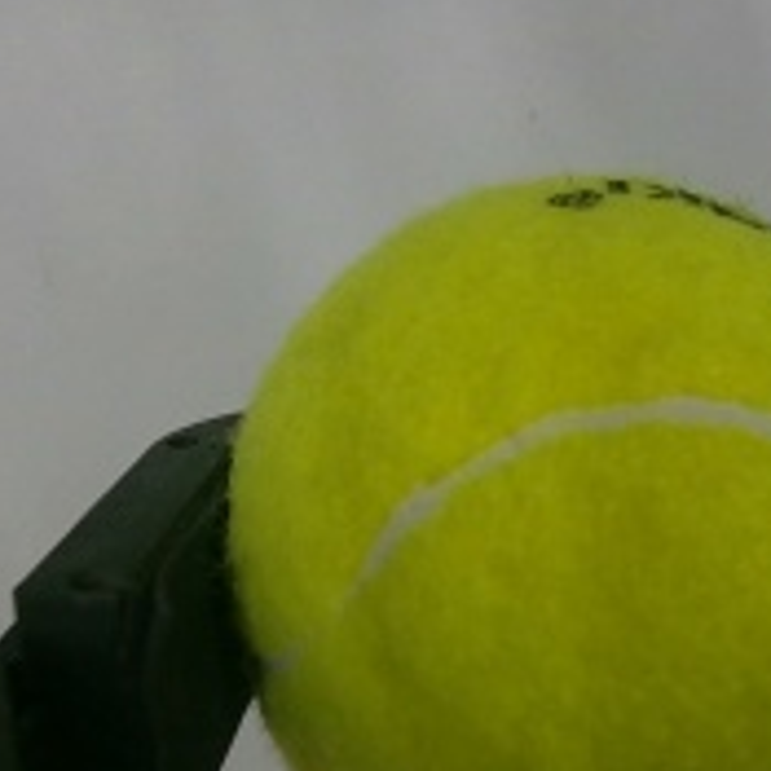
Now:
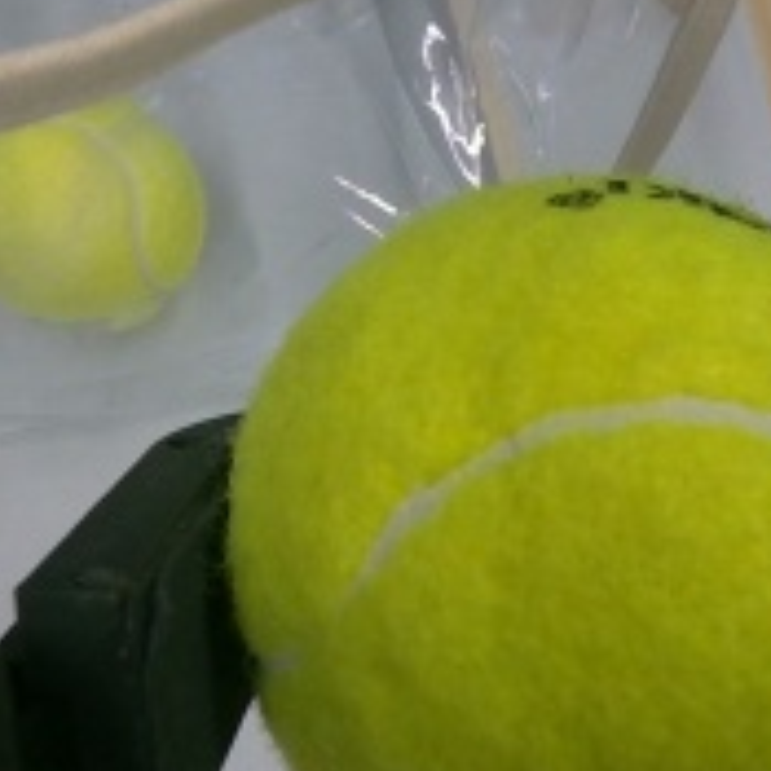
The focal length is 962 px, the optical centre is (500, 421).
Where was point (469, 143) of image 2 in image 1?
out of view
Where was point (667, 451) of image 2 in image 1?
moved
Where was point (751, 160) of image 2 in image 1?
out of view
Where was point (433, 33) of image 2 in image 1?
out of view
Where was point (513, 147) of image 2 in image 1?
out of view
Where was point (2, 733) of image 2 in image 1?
on the gripper
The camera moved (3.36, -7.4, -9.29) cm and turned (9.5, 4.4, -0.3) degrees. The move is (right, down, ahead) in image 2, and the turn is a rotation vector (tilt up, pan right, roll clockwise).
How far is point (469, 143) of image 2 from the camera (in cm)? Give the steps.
In image 1: out of view, so can't triangulate
Estimated depth: about 34.6 cm
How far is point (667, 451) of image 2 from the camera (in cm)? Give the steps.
In image 1: it moved, so can't triangulate
Estimated depth: about 6.3 cm
